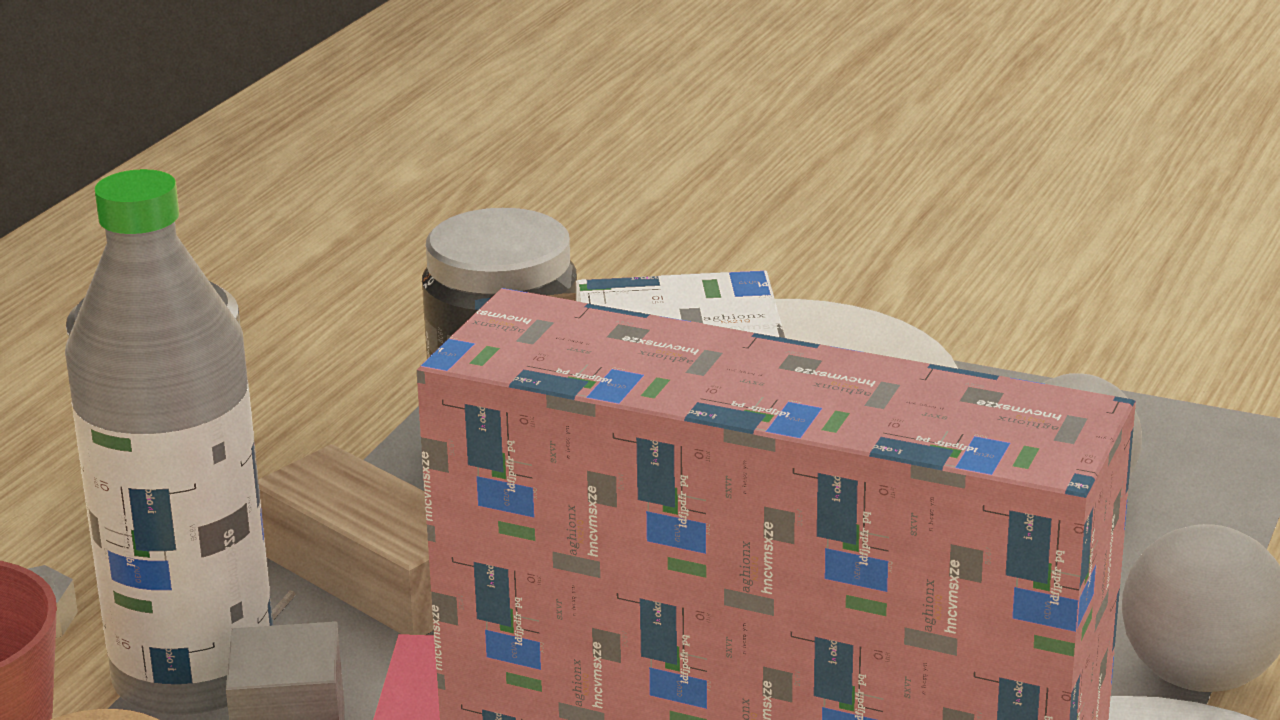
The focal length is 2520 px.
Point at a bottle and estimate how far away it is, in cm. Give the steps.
Position in the image: (165, 456)
Edges: (79, 452), (252, 430)
Span in pixels = sqrt((252 - 79)**2 + (452 - 430)**2) = 174 px
True span ~ 6.6 cm
Distance from the camera = focal length * true span / span in pixels = 2520 * 6.6 / 174 = 95.6 cm
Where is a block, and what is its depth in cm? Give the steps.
Position in the image: (352, 535)
Edges: (326, 590), (391, 475)
Span in pixels = sqrt((391 - 326)**2 + (590 - 475)**2) = 132 px
True span ~ 5.7 cm
Distance from the camera = focal length * true span / span in pixels = 2520 * 5.7 / 132 = 108.8 cm
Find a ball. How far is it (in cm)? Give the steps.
Position in the image: (1204, 608)
Edges: (1200, 524), (1200, 691)
Span in pixels = 691 - 524 = 167 px
True span ~ 6.6 cm
Distance from the camera = focal length * true span / span in pixels = 2520 * 6.6 / 167 = 99.6 cm
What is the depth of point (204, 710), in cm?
101.4
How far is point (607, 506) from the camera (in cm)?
68.1
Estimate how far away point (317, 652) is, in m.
0.978
